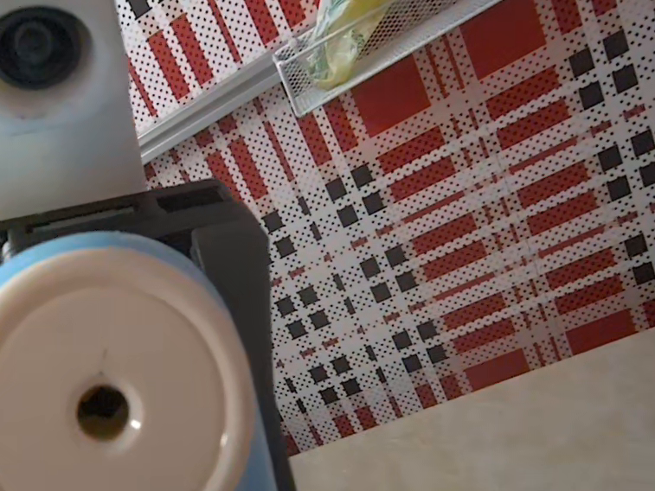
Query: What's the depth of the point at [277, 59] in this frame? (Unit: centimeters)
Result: 63 centimeters
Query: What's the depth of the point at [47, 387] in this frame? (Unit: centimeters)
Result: 8 centimeters
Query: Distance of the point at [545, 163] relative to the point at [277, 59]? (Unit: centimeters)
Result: 32 centimeters
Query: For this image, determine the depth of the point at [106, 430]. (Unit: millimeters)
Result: 84 millimeters
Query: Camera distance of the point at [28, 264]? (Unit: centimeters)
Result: 8 centimeters
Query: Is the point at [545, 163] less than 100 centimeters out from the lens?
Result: Yep
